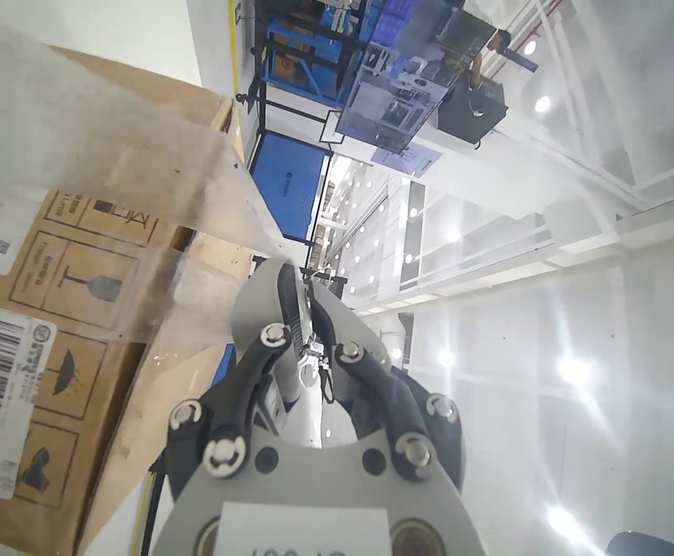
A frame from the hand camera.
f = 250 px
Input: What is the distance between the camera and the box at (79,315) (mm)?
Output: 102 millimeters
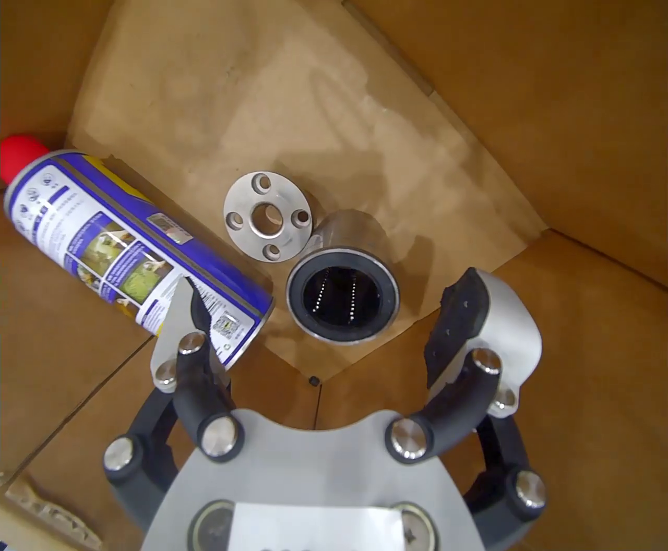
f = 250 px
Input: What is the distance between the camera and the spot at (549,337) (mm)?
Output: 111 millimeters
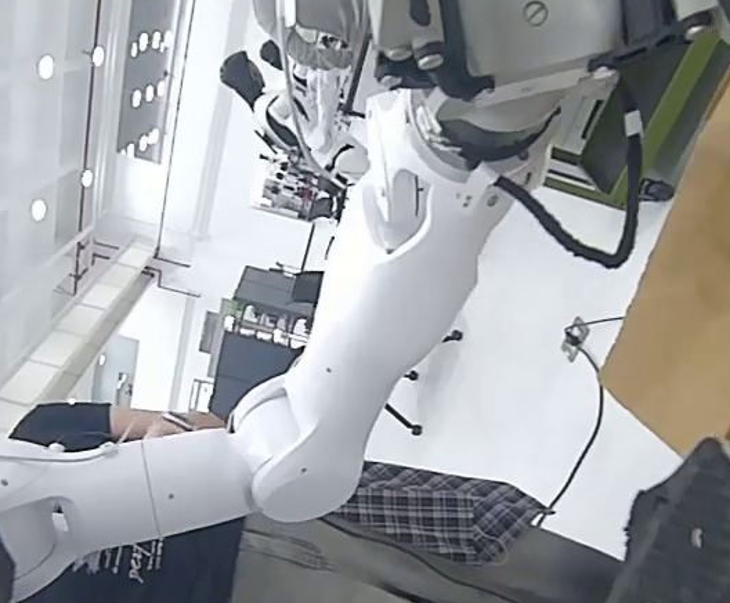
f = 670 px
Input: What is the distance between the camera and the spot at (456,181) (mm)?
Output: 368 millimeters
